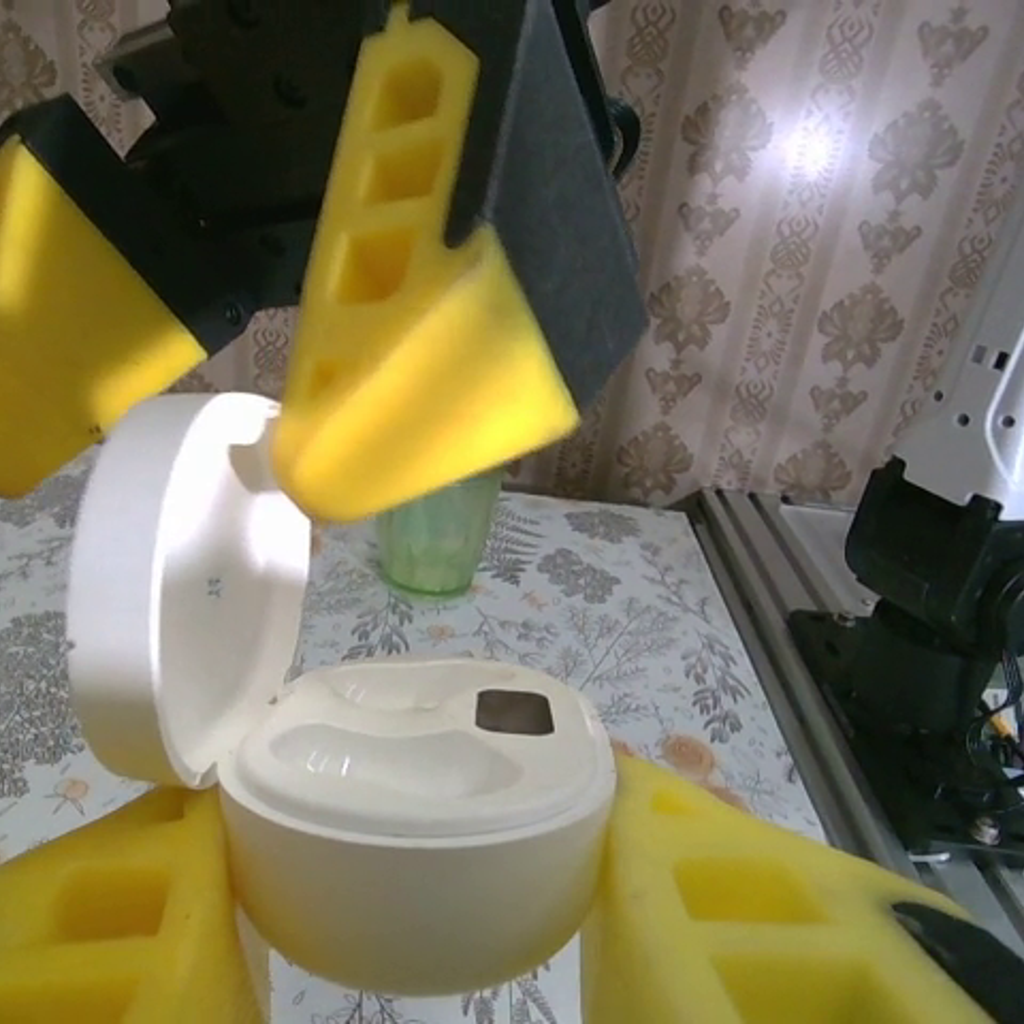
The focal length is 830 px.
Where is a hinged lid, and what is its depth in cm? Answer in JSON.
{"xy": [178, 587], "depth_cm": 7.6}
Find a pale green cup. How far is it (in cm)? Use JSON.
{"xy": [444, 534], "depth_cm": 52.8}
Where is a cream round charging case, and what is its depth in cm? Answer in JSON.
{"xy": [423, 822], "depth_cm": 6.7}
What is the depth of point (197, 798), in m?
0.080
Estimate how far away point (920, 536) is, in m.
0.399
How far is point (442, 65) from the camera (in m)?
0.101
